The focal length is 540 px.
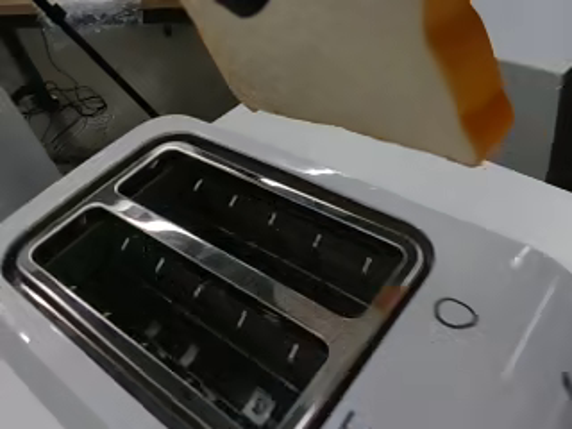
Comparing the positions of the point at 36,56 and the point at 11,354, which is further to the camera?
the point at 36,56

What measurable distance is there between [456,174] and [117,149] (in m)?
0.320

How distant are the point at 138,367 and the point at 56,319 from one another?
1.79 inches

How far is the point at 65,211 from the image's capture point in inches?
10.32

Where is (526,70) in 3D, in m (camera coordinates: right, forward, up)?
(0.522, 1.201, 0.317)

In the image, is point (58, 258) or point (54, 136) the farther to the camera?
point (54, 136)

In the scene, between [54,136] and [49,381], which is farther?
[54,136]

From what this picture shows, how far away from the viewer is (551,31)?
1.273 meters

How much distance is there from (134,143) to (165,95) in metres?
1.507

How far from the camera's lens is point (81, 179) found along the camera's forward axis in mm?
273

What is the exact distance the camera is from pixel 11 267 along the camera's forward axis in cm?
24.1

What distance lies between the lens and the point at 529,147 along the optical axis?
1304 millimetres

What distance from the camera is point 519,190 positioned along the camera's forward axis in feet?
1.572

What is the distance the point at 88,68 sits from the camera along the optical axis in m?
1.916

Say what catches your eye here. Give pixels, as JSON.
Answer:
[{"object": "slice", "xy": [358, 63]}]

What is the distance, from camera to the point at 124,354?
0.196 m

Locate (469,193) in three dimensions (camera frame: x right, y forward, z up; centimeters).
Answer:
(15.9, 48.1, 1.8)
